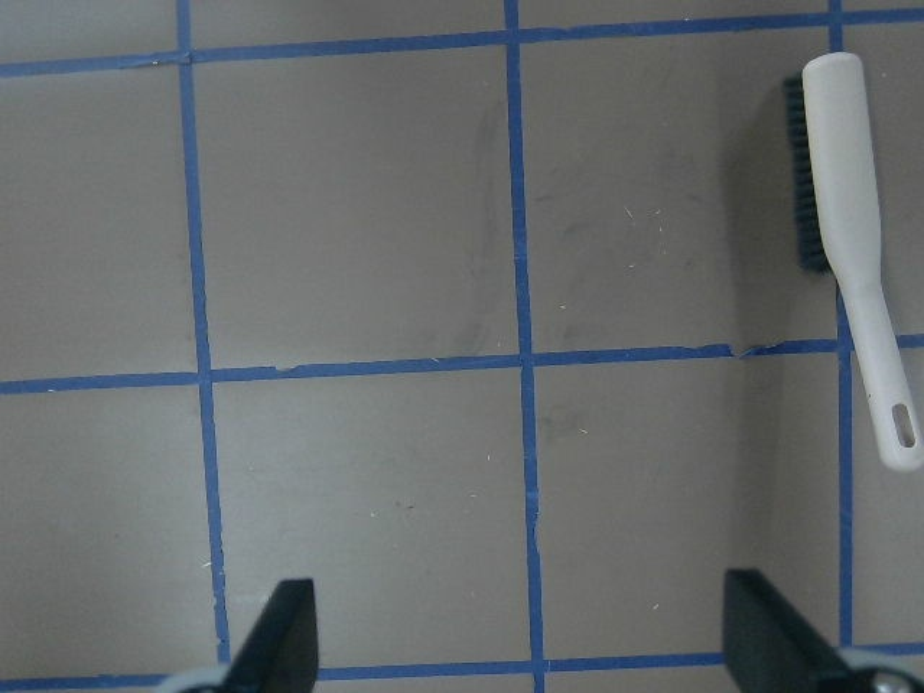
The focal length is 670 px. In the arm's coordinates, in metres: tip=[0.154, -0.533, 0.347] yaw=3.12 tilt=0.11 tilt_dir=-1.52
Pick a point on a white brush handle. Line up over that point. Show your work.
White brush handle: at (832, 78)
Spot straight below the gripper: (489, 428)
Error right in the image: about 0.230 m
Error up in the image: about 0.234 m
Image right, in the arm's axes = (cos(yaw), sin(yaw)) = (cos(3.12), sin(3.12)) = (-1.000, 0.022)
Image up, in the arm's axes = (-sin(yaw), cos(yaw)) = (-0.022, -1.000)
Move = error right * image right + error up * image up = 0.230 * (-1.000, 0.022) + 0.234 * (-0.022, -1.000) = (-0.235, -0.229) m
Goal = tip + move = (0.154, -0.533) + (-0.235, -0.229) = (-0.081, -0.762) m
Distance to move = sqrt((-0.235)^2 + (-0.229)^2) = 0.328 m
Lined up already (within 0.02 m)? 0.328 >= 0.02, so no
